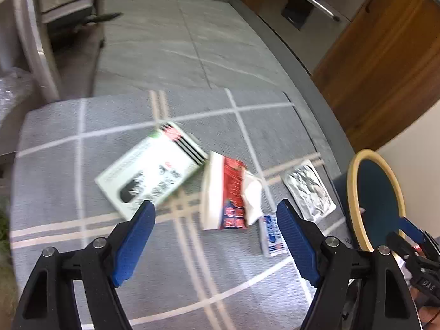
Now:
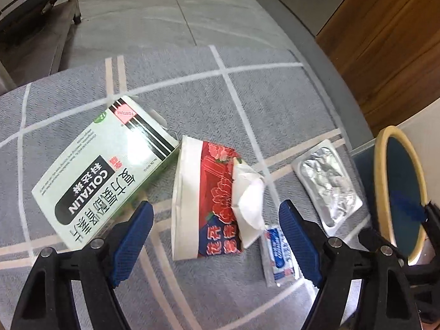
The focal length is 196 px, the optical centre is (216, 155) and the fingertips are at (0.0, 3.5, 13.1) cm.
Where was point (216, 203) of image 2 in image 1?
[232, 194]
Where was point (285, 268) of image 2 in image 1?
[276, 243]
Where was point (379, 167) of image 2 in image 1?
[351, 181]
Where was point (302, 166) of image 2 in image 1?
[288, 177]
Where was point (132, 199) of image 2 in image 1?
[175, 190]
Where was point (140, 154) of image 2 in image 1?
[183, 160]
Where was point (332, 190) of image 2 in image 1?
[311, 195]
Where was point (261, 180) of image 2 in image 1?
[260, 184]
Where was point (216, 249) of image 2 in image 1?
[230, 223]
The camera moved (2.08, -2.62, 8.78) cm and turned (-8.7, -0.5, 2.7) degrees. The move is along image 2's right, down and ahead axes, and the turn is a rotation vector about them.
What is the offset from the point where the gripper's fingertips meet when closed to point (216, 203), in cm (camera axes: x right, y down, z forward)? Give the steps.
In image 1: (232, 194)
Lens distortion: small
Without the rotation = (232, 194) rotated by (8.7, 0.5, -2.7) degrees = (235, 163)
Disparity in y = 163 - 203 = -40 px
Pixels from centre = 163 - 155 = 8 px
Depth = (focal length * move down - pixels from centre * move ahead) / disparity = (196 * (-2.62) - 8 * 8.78) / (-40) = (-513.52 - 70.24) / (-40) = -583.76 / (-40) = 14.6 cm
Right of the camera = (x - centre x) * depth / focal length = (216 - 216) * 14.6 / 196 = 0.0 cm
Down from the camera = (y - centre y) * depth / focal length = (203 - 155) * 14.6 / 196 = 3.6 cm
Offset = (right, down, depth) - fingertips = (0.0, 3.6, 14.6) - (0.0, 3.5, 13.1) = (0.0, 0.1, 1.5) cm
Would closing now pinch that exact spot? maybe
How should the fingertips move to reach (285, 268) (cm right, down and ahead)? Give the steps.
In image 1: (276, 243)
Lens distortion: too large to triangulate
Depth ≈ 14.1 cm
Right of the camera ≈ 5.9 cm
Down from the camera ≈ 9.7 cm
Offset = (right, down, depth) - fingertips = (5.9, 9.7, 14.1) - (0.0, 3.5, 13.1) = (5.9, 6.2, 1.0) cm
Would closing now pinch that exact spot? no
